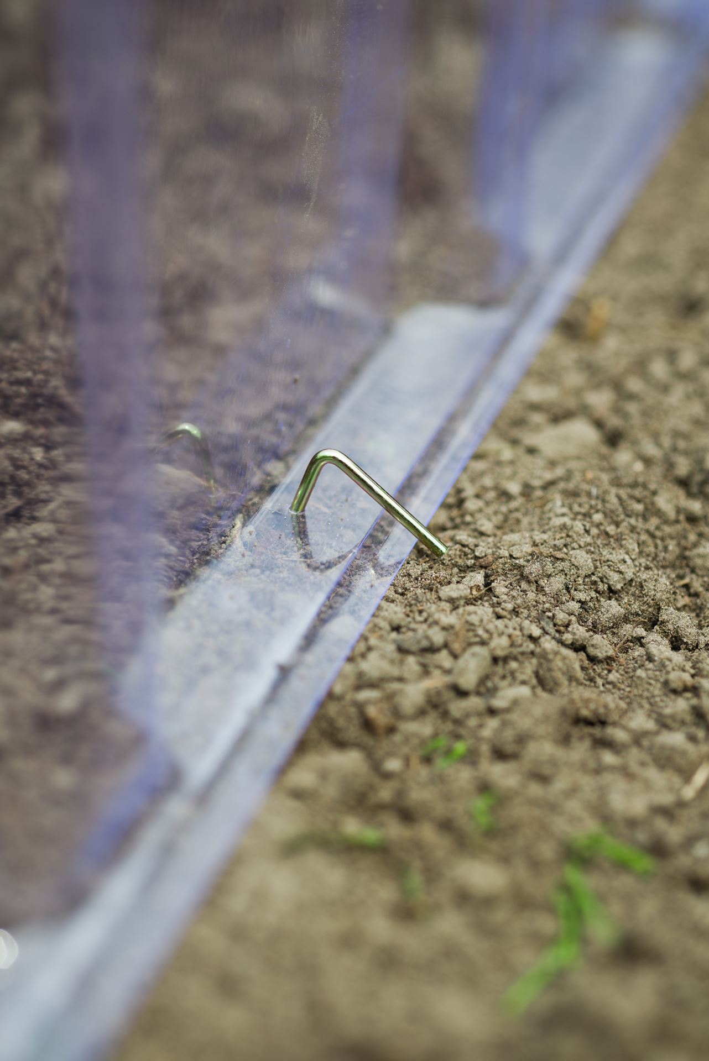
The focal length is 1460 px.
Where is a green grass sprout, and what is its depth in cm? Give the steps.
Position in the image: (575, 913)
Endpoints: (518, 1014), (616, 840)
Span in the image = √((616 − 518)² + (1014 − 840)²) = 200 px
Actual span ≈ 5.0 cm
Distance = focal length × actual span ÷ span in the image = 1460 × 5.0 ÷ 200 = 36.5 cm
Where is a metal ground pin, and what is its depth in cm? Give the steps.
Position in the image: (367, 489)
Endpoints: (308, 465), (447, 546)
Span in the image = √((447 − 308)² + (546 − 465)²) = 161 px
Actual span ≈ 5.1 cm
Distance = focal length × actual span ÷ span in the image = 1460 × 5.1 ÷ 161 = 46.2 cm
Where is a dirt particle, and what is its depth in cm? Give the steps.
Position in the image: (566, 439)
Endpoints: (527, 445), (600, 434)
Span in the image = √((600 − 527)² + (445 − 434)²) = 74 px
Actual span ≈ 2.6 cm
Distance = focal length × actual span ÷ span in the image = 1460 × 2.6 ÷ 74 = 51.3 cm
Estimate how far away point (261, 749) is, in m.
0.40
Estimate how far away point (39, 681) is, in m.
0.39
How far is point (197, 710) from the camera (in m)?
0.40
